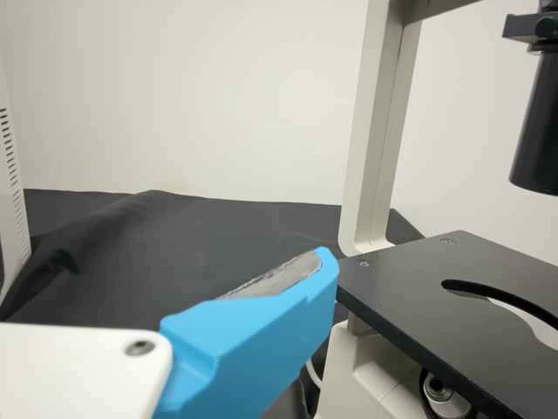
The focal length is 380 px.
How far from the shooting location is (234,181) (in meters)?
1.03

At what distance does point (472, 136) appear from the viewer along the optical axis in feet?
2.91

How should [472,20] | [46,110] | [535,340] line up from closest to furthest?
[535,340], [472,20], [46,110]

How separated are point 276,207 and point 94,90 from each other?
0.55 meters

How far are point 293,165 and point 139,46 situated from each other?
47.2 cm

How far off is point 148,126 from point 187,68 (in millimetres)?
180

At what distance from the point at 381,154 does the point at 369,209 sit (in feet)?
0.16

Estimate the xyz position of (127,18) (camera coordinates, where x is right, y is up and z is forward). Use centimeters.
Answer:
(-35.9, 44.9, 90.9)

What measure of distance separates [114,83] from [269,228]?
0.55 m

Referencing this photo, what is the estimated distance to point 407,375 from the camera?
0.961ft

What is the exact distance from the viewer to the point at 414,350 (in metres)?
0.21

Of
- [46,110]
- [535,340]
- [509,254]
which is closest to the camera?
[535,340]

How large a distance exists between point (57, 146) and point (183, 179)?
34.2 cm

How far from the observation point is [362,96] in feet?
1.00

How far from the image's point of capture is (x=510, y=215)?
0.94 metres

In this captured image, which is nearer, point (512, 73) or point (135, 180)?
point (512, 73)

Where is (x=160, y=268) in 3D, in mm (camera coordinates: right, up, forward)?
(-198, -100, 634)

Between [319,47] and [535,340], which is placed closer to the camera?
[535,340]

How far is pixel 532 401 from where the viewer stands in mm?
169

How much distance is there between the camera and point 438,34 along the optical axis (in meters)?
0.83

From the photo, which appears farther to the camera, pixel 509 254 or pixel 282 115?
pixel 282 115

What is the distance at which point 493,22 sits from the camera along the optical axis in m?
0.82

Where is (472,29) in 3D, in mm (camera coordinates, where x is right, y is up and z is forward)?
(414, 385, 826)
